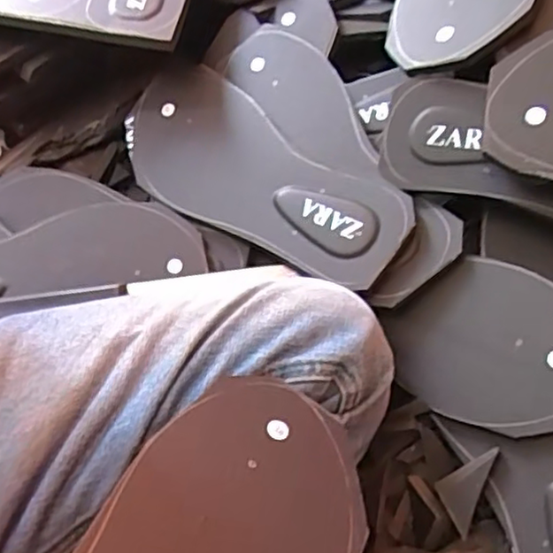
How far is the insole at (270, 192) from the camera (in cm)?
48.6
